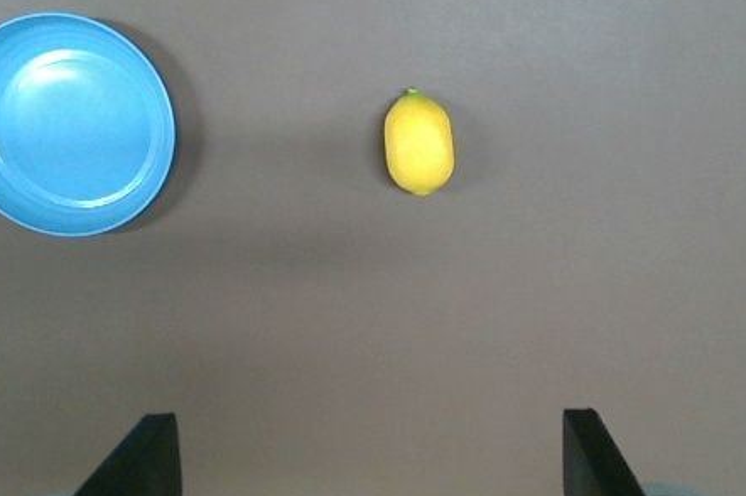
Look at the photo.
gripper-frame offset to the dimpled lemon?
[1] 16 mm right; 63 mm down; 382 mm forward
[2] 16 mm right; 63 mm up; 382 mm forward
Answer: [2]
